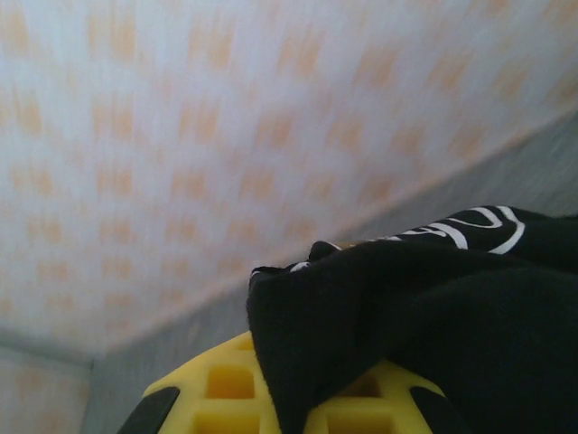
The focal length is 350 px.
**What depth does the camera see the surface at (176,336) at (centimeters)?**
Approximately 65cm.

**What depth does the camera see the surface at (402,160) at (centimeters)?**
It's 52cm away.

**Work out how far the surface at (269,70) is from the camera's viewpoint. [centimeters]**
Somewhere near 39cm.

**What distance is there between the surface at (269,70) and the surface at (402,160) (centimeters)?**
Around 24cm, point to point.

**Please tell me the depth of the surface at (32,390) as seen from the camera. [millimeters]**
Close to 663mm.

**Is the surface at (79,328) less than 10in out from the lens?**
nope

